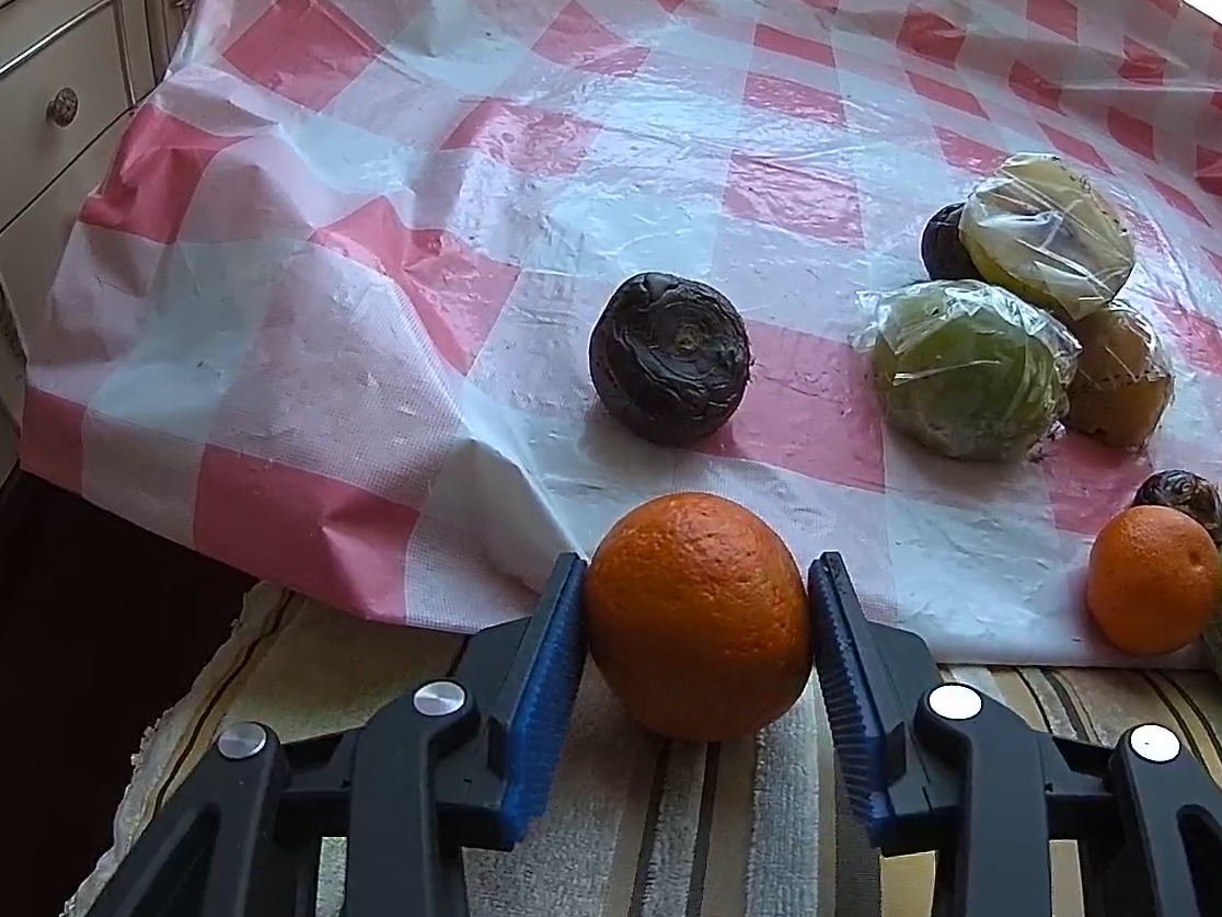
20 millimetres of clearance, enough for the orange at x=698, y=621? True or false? false
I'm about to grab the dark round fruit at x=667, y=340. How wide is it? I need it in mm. 39 millimetres or so.
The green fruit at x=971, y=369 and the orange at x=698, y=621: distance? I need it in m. Straight line: 0.110 metres.
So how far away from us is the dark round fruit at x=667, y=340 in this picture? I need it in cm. The dark round fruit at x=667, y=340 sits about 16.0 centimetres away.
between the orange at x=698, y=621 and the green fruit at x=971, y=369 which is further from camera the green fruit
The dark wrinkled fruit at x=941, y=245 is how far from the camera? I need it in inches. Around 8.8 inches.
